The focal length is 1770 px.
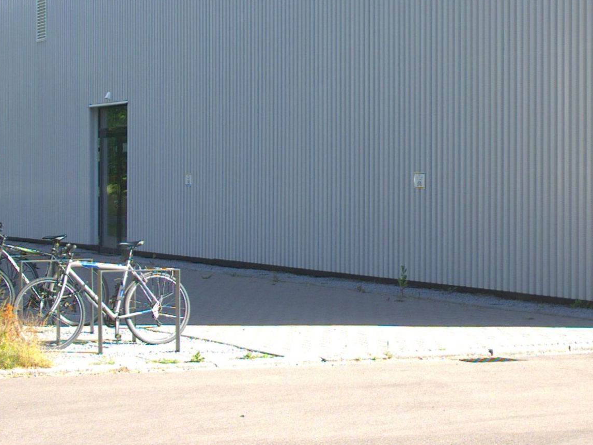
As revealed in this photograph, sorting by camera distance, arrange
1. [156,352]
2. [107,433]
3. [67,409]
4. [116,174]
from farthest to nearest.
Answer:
[116,174]
[156,352]
[67,409]
[107,433]

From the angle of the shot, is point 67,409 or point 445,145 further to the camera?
point 445,145

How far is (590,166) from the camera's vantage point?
20.3 metres

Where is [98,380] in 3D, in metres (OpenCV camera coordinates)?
(-1.55, 1.23, 13.90)

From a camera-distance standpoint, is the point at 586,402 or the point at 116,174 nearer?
the point at 586,402

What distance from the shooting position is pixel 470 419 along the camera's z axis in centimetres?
1115

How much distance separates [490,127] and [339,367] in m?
7.76

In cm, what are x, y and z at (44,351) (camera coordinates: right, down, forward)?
(-206, 105, 1451)

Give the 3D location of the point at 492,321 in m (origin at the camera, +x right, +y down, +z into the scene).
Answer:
(2.15, 1.08, 19.40)

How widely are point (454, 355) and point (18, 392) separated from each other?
14.9 ft

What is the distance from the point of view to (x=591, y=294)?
799 inches

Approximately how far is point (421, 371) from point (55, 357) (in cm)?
303

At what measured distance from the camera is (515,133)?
2180 centimetres

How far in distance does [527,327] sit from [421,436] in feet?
28.0

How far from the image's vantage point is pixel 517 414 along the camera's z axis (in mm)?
11504

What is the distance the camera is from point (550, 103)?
69.2 ft

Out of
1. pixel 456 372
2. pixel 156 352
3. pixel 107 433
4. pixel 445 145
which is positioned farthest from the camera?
pixel 445 145

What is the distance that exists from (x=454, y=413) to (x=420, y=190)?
12599 millimetres

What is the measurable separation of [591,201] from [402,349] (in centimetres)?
499

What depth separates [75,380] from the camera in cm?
1394

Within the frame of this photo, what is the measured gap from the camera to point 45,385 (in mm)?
13518

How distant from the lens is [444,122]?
76.8ft
